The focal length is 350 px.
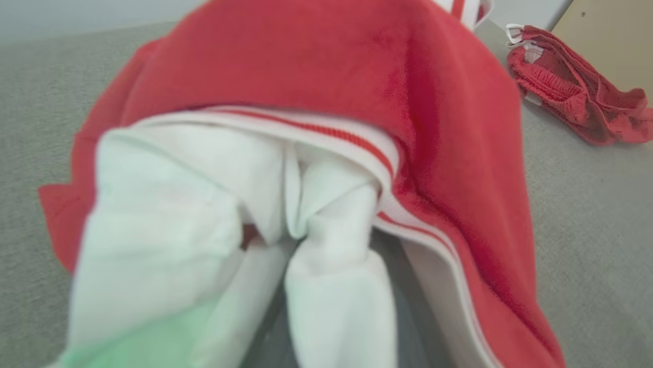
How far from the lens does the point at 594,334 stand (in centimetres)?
21.5

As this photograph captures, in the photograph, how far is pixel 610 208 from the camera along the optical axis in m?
0.303

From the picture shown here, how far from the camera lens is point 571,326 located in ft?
0.696

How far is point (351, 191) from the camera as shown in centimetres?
7.7

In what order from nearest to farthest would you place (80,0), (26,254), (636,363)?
(26,254) → (636,363) → (80,0)

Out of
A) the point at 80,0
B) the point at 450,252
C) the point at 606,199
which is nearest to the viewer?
the point at 450,252

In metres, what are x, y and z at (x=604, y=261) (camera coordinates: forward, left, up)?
(0.259, -0.225, -0.062)

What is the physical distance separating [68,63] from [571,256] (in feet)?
1.289

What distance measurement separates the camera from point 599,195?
0.309 meters

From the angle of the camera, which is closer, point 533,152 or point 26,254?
point 26,254

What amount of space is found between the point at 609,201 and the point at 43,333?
16.67 inches

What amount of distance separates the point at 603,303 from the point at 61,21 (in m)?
0.587

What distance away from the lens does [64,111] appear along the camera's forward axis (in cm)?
21.0

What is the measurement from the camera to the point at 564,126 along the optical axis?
364 mm

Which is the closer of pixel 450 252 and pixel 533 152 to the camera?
pixel 450 252

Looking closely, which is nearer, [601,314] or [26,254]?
[26,254]

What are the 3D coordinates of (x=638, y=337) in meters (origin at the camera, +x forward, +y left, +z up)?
(0.227, -0.228, -0.112)

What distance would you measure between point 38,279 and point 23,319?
0.055 ft

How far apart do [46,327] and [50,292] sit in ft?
0.049

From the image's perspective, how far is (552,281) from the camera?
0.229 m

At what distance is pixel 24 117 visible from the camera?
0.201 m

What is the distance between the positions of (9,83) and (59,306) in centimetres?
16.4

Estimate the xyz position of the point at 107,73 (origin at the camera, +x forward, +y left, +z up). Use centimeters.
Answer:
(24.4, 15.1, 7.7)
